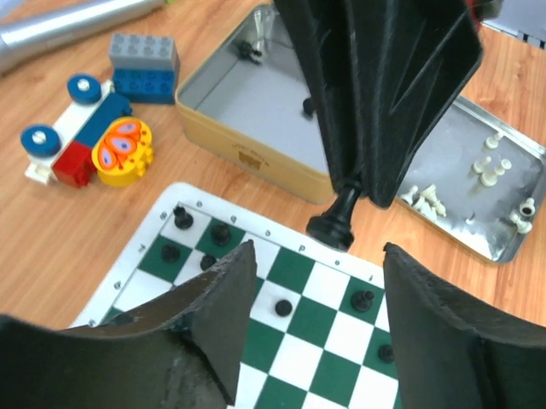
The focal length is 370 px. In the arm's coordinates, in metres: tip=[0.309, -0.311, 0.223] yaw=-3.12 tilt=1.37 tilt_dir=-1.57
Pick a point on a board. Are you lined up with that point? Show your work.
Board: at (312, 365)
Going straight down, the gripper lands at: (319, 251)
Offset right in the picture ≈ 0.016 m
Offset up in the picture ≈ -0.027 m
Picture right, in the arm's axes = (cos(yaw), sin(yaw)) = (cos(-3.12), sin(-3.12)) = (-1.000, -0.022)
Picture up, in the arm's axes = (-sin(yaw), cos(yaw)) = (0.022, -1.000)
Move = offset right × picture right + offset up × picture up = 0.016 × (-1.000, -0.022) + (-0.027) × (0.022, -1.000) = (-0.017, 0.027) m
New position = tip + move = (0.309, -0.311) + (-0.017, 0.027) = (0.292, -0.284) m
Length of the move = √((-0.017)² + 0.027²) = 0.032 m
Lined up (within 0.02 m)? 0.032 ≥ 0.02, so no
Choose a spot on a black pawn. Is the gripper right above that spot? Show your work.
Black pawn: at (363, 297)
Going straight down, the gripper lands at: (319, 251)
Offset right in the picture ≈ 0.061 m
Offset up in the picture ≈ 0.031 m, after correcting for the viewing angle (in raw pixels, the point is below the landing spot)
Picture right, in the arm's axes = (cos(yaw), sin(yaw)) = (cos(-3.12), sin(-3.12)) = (-1.000, -0.022)
Picture up, in the arm's axes = (-sin(yaw), cos(yaw)) = (0.022, -1.000)
Move = offset right × picture right + offset up × picture up = 0.061 × (-1.000, -0.022) + 0.031 × (0.022, -1.000) = (-0.060, -0.032) m
New position = tip + move = (0.309, -0.311) + (-0.060, -0.032) = (0.249, -0.343) m
Length of the move = √((-0.060)² + (-0.032)²) = 0.068 m
Lined up (within 0.02 m)? 0.068 ≥ 0.02, so no
